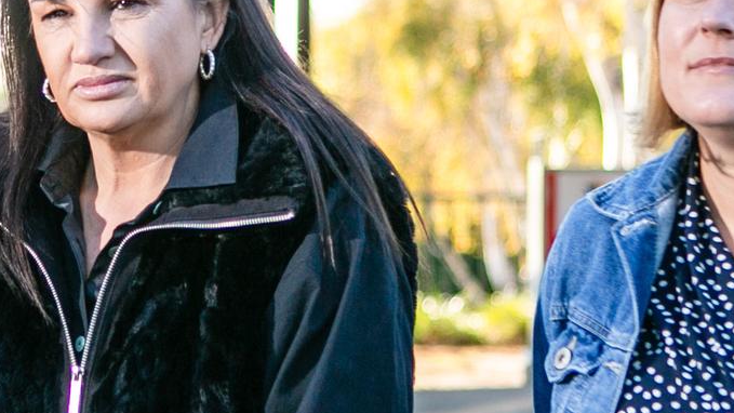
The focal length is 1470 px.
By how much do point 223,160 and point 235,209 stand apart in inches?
3.5

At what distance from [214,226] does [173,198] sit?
73 millimetres

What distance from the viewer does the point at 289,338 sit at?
180 cm

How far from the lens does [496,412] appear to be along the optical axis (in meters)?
9.66

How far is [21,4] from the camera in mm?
2050

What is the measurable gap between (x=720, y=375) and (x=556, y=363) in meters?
0.30

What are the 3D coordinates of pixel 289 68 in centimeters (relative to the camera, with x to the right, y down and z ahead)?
(-11, -19, 203)

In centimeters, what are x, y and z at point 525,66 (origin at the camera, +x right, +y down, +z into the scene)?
(226, -200, 2115)

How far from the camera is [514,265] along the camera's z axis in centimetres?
2135

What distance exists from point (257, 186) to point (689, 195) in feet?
2.10

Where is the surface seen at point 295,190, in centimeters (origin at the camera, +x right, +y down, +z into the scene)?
(-9, -2, 185)

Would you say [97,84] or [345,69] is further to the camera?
[345,69]

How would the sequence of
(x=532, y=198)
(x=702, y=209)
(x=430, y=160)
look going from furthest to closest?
(x=430, y=160) > (x=532, y=198) > (x=702, y=209)

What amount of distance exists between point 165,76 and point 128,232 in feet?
0.69

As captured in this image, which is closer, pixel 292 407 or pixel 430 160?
pixel 292 407

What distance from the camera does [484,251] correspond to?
21728 mm

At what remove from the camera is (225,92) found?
6.51ft

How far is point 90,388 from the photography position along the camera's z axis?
1.82 metres

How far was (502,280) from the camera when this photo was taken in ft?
69.9

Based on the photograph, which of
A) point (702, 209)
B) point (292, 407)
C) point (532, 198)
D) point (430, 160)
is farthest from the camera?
point (430, 160)

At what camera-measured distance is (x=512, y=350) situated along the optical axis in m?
17.1

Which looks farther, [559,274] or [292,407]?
[559,274]

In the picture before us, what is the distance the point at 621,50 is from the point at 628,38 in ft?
6.58
